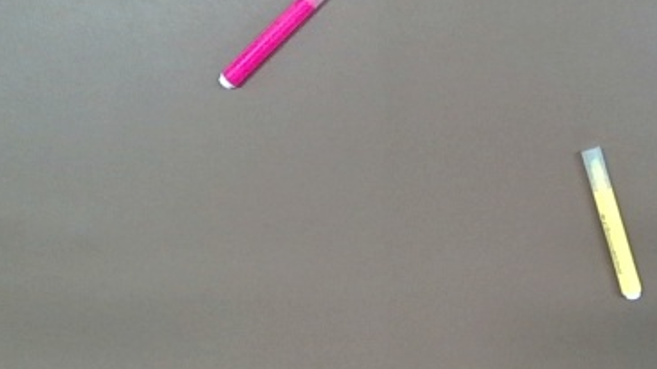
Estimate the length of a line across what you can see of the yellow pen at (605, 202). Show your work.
Actual size ≈ 13.1 cm
Endpoints: (590, 150), (634, 299)
Size in the image = √((634 - 590)² + (299 - 150)²) = 155 px
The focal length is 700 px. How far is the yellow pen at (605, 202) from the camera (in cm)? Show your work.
Depth = focal length · actual size / size in the image = 700 · 13.1 / 155 = 59.2 cm
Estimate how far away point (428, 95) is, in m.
0.56
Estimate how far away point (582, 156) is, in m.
0.56
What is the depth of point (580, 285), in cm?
58.3
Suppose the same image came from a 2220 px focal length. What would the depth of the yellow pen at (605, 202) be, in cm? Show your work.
Depth = focal length · actual size / size in the image = 2220 · 13.1 / 155 = 187.6 cm
